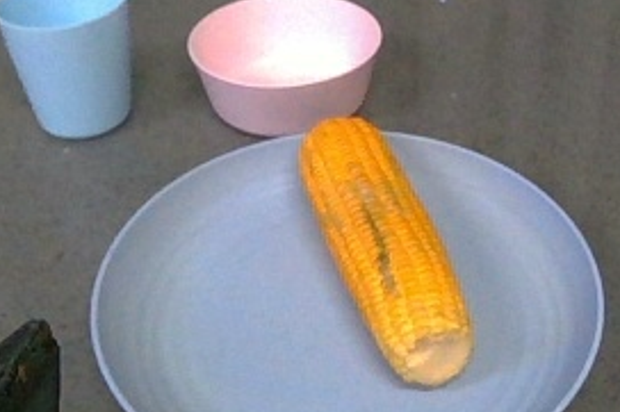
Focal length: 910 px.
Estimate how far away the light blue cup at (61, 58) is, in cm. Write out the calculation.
Actual size ≈ 6.4 cm
Endpoints: (19, 72), (128, 36)
Size in the image = √((128 - 19)² + (72 - 36)²) = 115 px
Depth = focal length · actual size / size in the image = 910 · 6.4 / 115 = 50.6 cm
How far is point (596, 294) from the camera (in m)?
0.388
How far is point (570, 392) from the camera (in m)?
0.343
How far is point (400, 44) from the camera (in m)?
0.637
